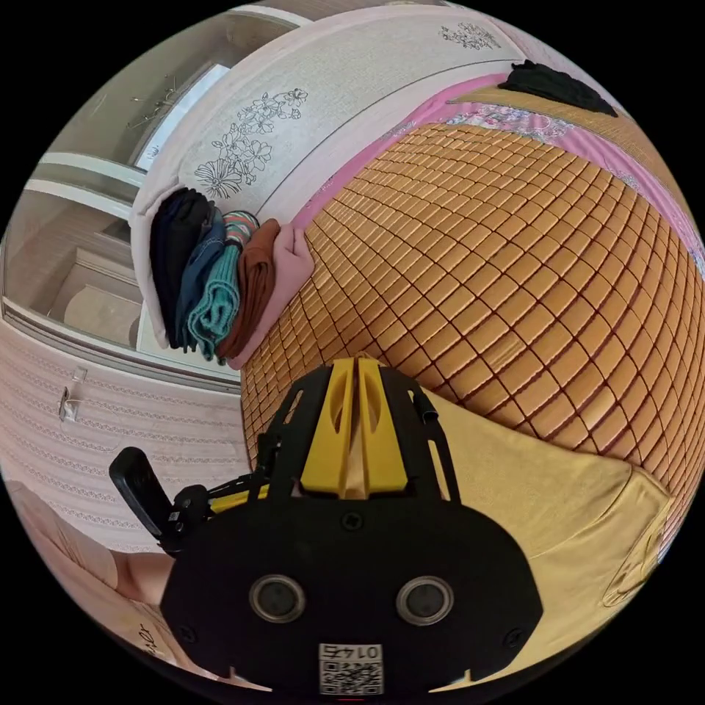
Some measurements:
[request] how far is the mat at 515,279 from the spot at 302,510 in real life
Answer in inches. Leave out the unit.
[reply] 9.2
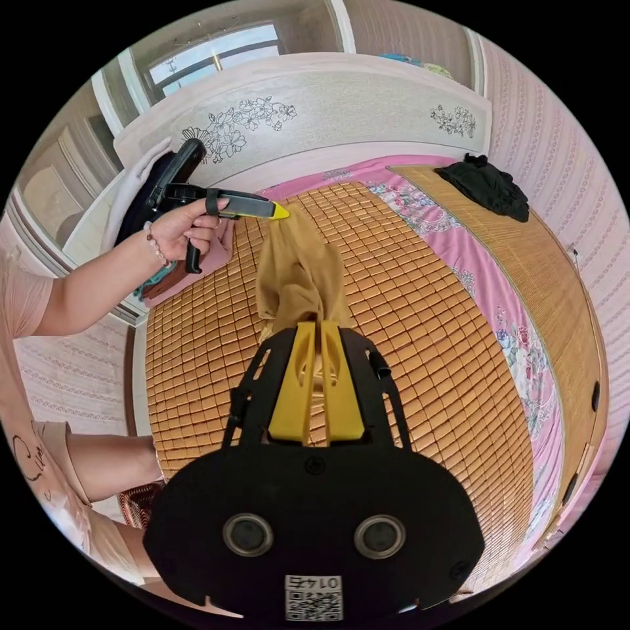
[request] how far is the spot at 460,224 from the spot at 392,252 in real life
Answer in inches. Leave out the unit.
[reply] 12.2
